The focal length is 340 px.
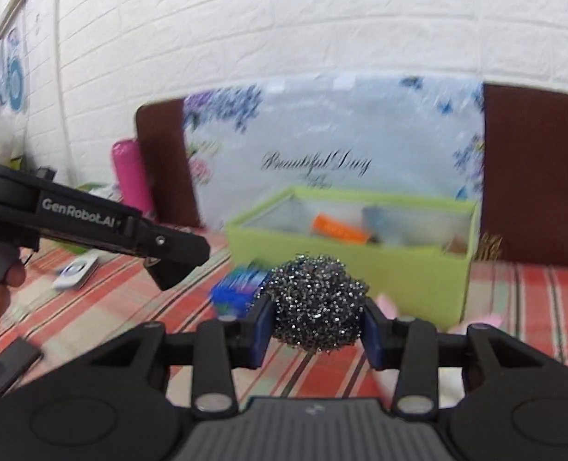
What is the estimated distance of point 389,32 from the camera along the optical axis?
39.2cm

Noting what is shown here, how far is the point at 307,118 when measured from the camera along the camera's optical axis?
18.58 inches

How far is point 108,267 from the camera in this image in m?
0.536

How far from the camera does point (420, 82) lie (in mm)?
384

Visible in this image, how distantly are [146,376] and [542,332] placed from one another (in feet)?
1.213

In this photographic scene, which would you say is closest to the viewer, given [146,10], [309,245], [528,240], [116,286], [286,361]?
[286,361]

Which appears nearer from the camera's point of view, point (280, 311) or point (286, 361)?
point (280, 311)

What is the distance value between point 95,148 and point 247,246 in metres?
0.640

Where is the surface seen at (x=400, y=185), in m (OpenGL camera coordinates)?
(0.157, 0.062, -0.446)

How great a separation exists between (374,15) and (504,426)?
0.485m

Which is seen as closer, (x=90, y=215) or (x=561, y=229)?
(x=90, y=215)

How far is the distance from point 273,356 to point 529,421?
30.3 cm

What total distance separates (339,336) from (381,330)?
0.026 meters

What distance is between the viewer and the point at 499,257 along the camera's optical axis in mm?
414

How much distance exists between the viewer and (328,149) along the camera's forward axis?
475 mm

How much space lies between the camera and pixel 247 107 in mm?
510

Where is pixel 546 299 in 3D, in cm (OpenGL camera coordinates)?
(30.4, -8.4, -31.1)

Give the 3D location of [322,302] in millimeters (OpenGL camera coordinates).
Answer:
(15, -28, -131)

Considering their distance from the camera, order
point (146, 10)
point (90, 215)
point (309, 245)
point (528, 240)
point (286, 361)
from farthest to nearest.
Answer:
point (146, 10) → point (528, 240) → point (309, 245) → point (286, 361) → point (90, 215)

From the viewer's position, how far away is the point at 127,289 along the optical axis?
1.533 feet

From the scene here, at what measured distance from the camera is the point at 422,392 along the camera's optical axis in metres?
0.059

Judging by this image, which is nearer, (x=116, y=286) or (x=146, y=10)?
(x=116, y=286)

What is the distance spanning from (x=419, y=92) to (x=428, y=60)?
5.2cm
